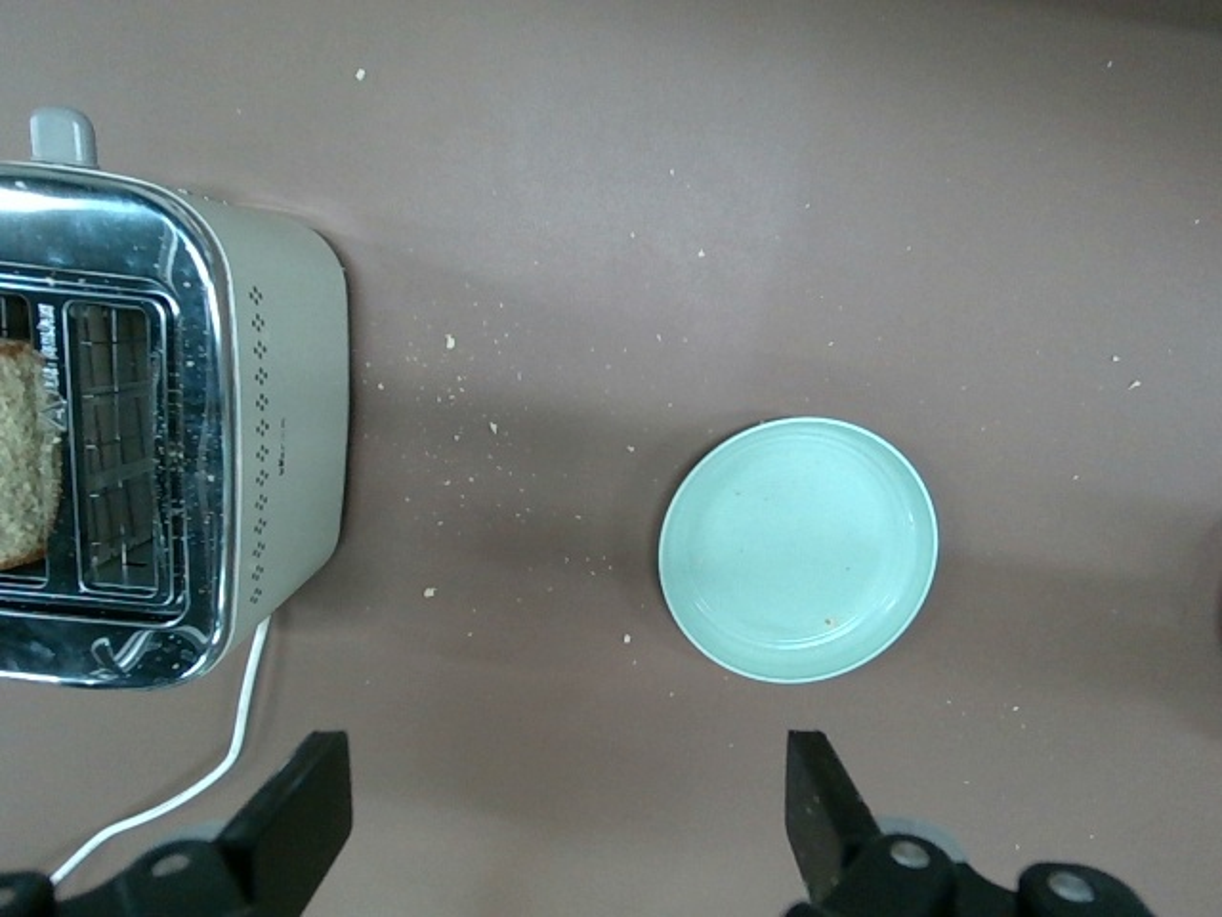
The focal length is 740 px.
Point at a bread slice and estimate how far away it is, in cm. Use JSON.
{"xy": [27, 438], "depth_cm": 33.9}
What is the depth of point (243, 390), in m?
0.349
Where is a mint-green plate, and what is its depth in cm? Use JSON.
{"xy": [799, 533], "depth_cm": 53.7}
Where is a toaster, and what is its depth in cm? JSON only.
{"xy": [184, 316], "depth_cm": 32.5}
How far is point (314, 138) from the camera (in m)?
0.479
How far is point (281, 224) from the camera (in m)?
0.431
